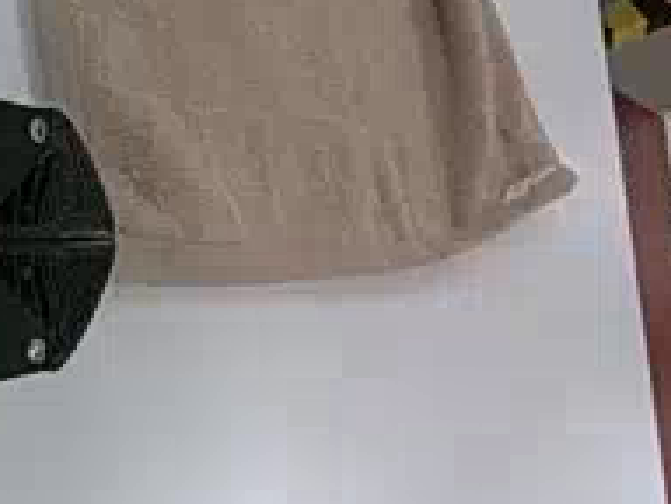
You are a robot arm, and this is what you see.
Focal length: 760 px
Is point (263, 365) at less than 60 cm from the camera? Yes or no?
Yes

What is the depth value of point (162, 211), in centimetres?
28.6 cm

what depth is point (284, 477) at
Measure in centimetres.
30.4 cm

Checking: how far is point (456, 271) from point (532, 218), in centimetres?
9.3 cm

Depth reading at point (532, 218), in centimetres?
47.1 cm

Ranking point (47, 414) and point (477, 54) by distance from the camera, which comes out farther?
Point (477, 54)

How distant is point (284, 477) from point (477, 54), in centimetres?
25.5 cm

